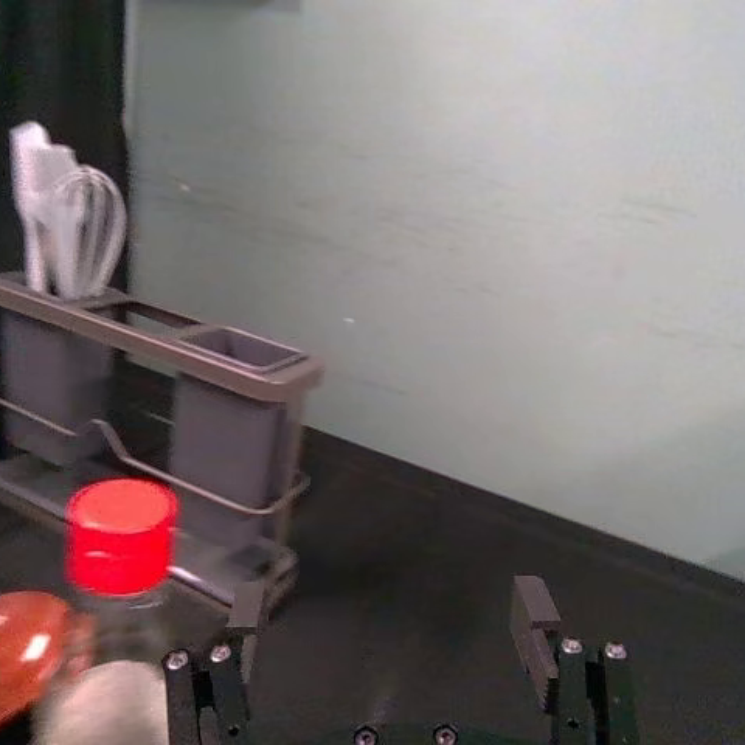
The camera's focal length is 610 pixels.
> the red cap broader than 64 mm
no
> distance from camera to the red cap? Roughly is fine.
Around 173 mm.
